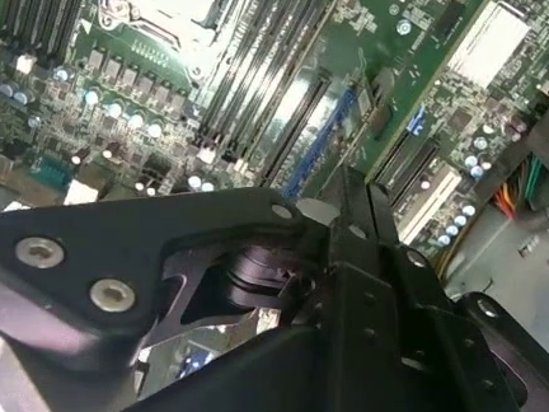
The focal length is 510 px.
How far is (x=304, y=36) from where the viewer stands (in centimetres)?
29.3

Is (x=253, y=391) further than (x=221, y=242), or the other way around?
(x=221, y=242)

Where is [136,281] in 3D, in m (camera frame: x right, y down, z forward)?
(-0.021, 0.012, 0.080)

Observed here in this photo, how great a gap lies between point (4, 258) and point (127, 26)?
25.8cm

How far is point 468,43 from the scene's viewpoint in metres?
0.276

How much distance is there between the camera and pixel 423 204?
1.063 ft

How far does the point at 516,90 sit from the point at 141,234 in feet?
0.910

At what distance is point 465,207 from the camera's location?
32.8cm

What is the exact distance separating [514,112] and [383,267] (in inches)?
8.78

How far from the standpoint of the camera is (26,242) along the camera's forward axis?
0.256ft

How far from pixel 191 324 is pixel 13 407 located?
3.8 centimetres

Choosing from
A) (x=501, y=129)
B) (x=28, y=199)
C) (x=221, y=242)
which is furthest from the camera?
(x=28, y=199)

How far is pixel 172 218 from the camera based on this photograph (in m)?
0.098

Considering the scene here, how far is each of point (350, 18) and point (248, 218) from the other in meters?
0.214

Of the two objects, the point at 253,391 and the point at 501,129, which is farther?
the point at 501,129

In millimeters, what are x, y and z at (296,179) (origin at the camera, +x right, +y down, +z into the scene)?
(15, -17, 334)

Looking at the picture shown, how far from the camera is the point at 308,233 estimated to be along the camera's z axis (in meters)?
0.128

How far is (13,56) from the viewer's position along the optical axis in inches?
11.86

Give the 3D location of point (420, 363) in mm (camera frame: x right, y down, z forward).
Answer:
(28, 31, 95)

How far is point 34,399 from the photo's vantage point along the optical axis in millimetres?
70

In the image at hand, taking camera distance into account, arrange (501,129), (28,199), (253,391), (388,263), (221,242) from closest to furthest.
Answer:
(253,391), (221,242), (388,263), (501,129), (28,199)

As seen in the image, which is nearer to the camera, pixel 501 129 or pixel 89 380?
pixel 89 380

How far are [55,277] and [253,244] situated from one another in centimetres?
4.5
